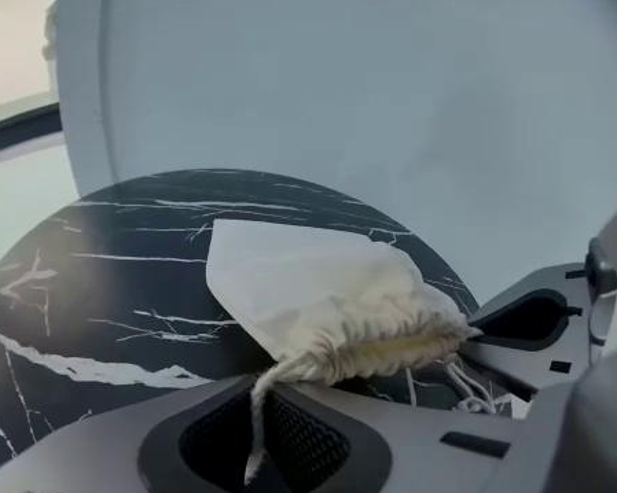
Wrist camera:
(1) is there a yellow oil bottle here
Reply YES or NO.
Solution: NO
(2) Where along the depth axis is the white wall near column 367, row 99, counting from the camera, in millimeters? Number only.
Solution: 812
